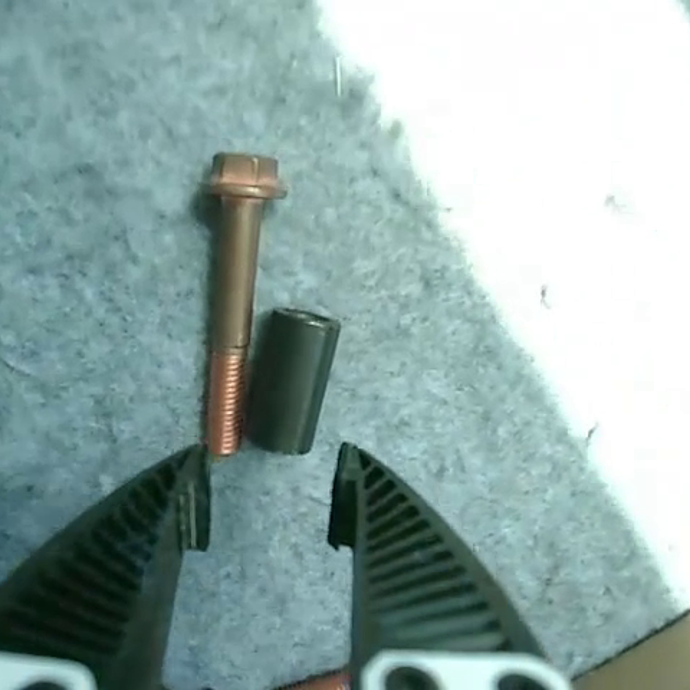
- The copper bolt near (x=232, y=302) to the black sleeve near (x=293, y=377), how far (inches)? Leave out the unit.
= 0.9
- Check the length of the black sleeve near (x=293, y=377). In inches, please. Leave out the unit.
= 1.4
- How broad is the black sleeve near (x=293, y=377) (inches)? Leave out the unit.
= 0.8
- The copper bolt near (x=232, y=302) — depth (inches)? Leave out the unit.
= 6.3
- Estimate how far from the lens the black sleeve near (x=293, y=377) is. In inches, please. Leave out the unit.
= 6.2
